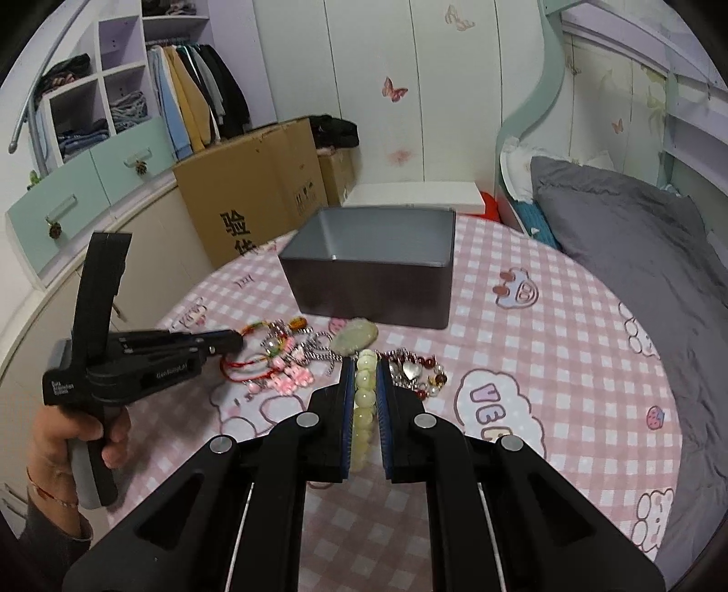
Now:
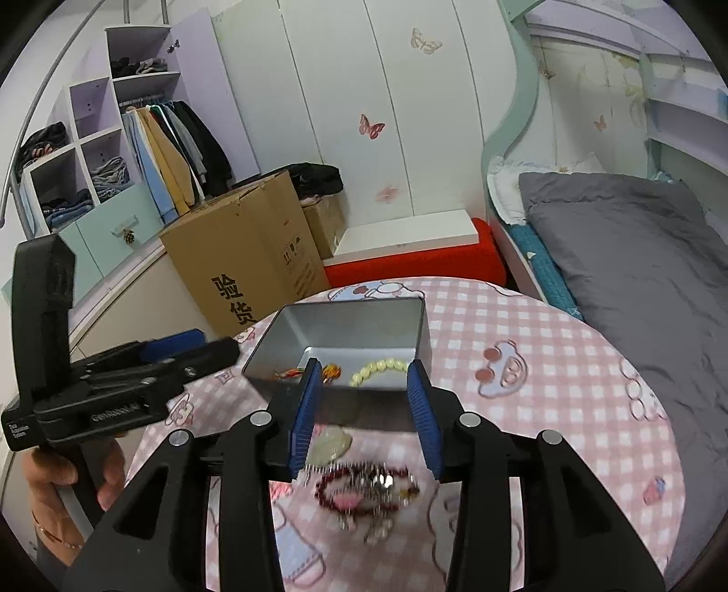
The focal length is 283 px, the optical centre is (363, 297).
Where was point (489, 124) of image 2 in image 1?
[509, 106]
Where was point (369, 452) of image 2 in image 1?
[395, 343]
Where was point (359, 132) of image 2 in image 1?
[381, 94]
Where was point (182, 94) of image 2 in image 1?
[209, 38]
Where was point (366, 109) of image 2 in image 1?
[391, 73]
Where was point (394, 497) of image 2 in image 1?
[421, 383]
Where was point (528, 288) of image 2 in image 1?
hidden
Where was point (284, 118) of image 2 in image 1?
[308, 71]
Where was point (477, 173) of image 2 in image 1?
[491, 149]
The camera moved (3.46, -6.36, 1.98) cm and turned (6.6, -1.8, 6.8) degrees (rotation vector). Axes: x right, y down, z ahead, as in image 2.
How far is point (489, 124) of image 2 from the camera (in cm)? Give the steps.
Match in image 1: (509, 106)
Lens distortion: too large to triangulate
Estimated depth ~ 102.7 cm
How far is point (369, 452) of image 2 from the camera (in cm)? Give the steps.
Match in image 1: (395, 343)
Lens distortion: too large to triangulate
Estimated depth ~ 20.1 cm
